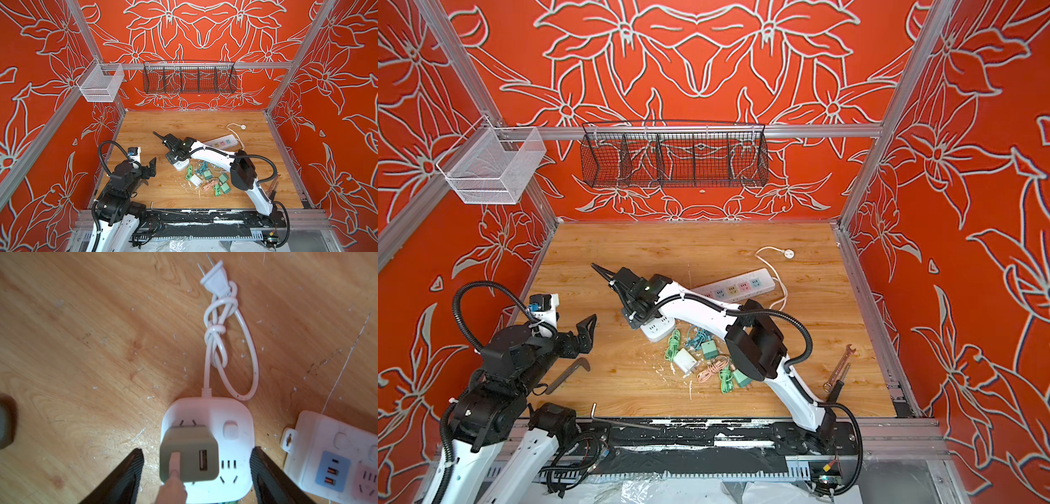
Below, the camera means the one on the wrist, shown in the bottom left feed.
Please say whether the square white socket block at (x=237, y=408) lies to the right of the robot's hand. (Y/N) Y
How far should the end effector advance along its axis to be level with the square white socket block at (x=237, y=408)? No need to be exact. 0.05 metres
